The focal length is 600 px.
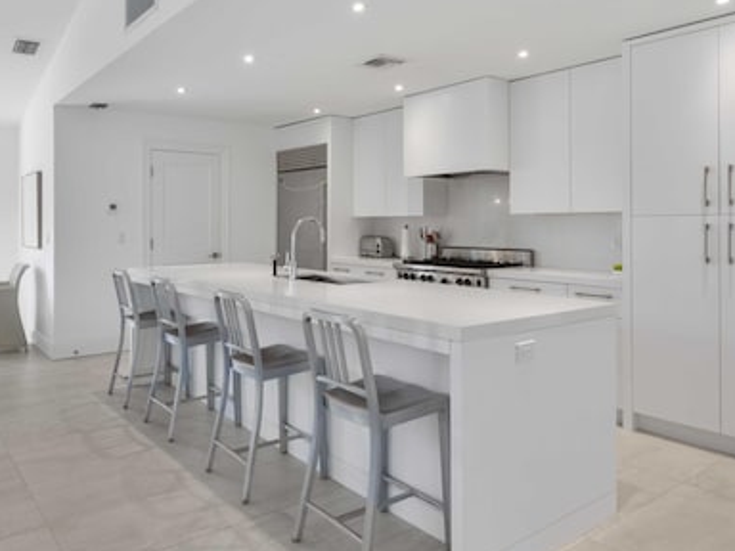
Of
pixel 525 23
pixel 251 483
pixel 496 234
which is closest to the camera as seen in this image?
pixel 251 483

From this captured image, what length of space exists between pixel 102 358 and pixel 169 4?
3.47 m

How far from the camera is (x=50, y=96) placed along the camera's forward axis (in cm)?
516

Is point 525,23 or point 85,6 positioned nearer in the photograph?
point 525,23

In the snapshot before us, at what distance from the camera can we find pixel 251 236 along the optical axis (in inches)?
260

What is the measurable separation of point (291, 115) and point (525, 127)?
2.39 meters

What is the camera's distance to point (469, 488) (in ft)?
6.92

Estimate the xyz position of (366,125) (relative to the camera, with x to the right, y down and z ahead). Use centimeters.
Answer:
(-3, -151, 603)

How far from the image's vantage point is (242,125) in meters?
6.43

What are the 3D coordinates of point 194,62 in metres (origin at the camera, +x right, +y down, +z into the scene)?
(-1.15, -1.42, 3.84)

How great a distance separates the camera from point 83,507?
258 centimetres

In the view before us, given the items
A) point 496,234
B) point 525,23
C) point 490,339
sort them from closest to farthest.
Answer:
point 490,339, point 525,23, point 496,234

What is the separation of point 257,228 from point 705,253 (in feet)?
14.2

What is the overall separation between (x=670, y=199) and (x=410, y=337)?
7.34 feet

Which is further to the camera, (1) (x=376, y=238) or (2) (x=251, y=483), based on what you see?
(1) (x=376, y=238)

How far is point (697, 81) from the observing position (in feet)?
11.6

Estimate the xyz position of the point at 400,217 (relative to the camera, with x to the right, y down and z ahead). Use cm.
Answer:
(30, -58, 595)

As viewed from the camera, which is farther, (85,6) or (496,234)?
(496,234)

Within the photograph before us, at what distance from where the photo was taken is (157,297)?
359 cm

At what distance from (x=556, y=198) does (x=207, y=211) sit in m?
3.45

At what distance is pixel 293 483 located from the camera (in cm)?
294

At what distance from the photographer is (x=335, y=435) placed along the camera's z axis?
298 centimetres

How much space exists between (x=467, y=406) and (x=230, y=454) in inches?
65.2
